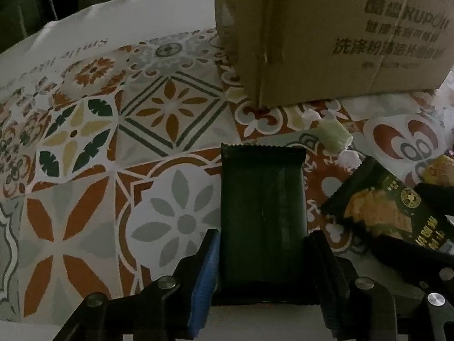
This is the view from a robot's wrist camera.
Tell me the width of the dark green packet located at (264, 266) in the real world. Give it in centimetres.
4.4 centimetres.

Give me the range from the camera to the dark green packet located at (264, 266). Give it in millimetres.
114 millimetres.

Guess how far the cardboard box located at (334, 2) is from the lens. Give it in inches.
4.5 inches.

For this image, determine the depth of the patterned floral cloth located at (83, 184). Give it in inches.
5.5 inches.

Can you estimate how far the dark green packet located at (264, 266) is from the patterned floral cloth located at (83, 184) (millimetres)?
132 millimetres.

